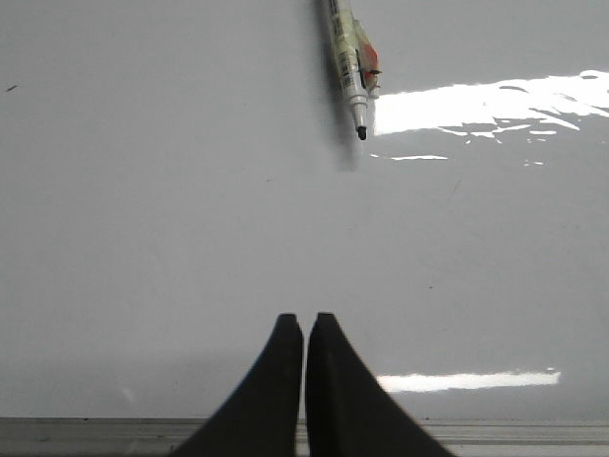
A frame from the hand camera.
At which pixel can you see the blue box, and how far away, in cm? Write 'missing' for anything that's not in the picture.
missing
